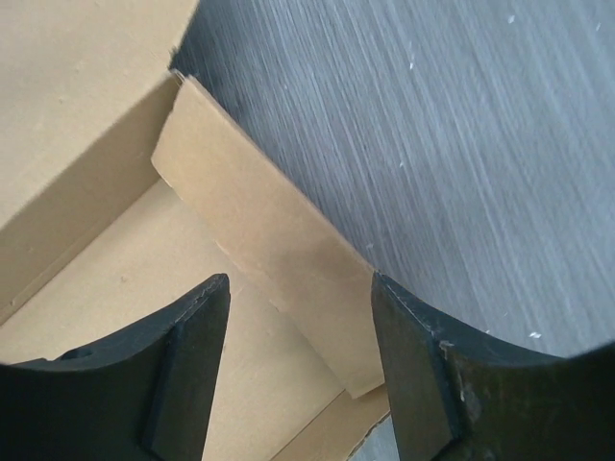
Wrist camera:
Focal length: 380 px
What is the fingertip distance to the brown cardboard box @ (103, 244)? 6.2 in.
